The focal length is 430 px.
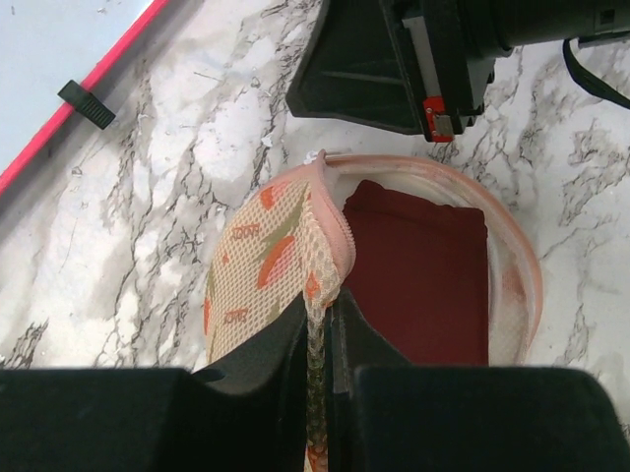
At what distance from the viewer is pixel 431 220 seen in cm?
23.9

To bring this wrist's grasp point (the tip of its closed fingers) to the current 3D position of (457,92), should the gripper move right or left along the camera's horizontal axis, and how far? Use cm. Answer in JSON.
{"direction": "right", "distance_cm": 4.5}

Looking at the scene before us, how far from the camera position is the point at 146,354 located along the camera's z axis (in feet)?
0.913

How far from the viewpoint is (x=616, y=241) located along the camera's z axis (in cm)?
25.6

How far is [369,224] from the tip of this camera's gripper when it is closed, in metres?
0.099

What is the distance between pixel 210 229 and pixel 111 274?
0.234 feet

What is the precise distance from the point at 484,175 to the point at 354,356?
22.3cm

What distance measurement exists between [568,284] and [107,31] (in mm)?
330

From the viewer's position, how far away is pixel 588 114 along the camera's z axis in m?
0.270

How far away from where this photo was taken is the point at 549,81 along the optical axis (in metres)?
0.276

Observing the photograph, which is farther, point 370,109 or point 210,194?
point 210,194

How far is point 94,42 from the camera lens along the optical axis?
27.6 centimetres

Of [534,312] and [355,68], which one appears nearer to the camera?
[355,68]

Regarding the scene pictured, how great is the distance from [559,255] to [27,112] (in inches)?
13.42

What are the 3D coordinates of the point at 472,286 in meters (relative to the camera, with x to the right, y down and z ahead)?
(0.089, 0.029, 0.236)

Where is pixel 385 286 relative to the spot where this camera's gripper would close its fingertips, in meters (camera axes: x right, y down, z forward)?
(0.037, 0.008, 0.086)

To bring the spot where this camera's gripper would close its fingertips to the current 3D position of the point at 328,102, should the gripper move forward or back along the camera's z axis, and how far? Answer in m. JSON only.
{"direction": "forward", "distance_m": 0.052}

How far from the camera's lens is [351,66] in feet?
0.594

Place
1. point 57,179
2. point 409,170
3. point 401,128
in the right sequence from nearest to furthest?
point 401,128 → point 409,170 → point 57,179

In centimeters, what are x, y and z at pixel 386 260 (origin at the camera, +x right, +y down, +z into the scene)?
(4.0, 1.3, 23.7)

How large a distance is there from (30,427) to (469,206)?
9.35 inches

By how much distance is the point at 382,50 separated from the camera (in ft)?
0.551

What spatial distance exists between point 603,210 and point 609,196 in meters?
0.011

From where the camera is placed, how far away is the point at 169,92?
0.999ft

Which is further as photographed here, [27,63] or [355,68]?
[27,63]

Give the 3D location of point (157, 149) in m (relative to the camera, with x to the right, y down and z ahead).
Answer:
(-0.107, -0.059, 0.299)

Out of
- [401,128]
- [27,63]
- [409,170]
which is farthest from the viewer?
[27,63]
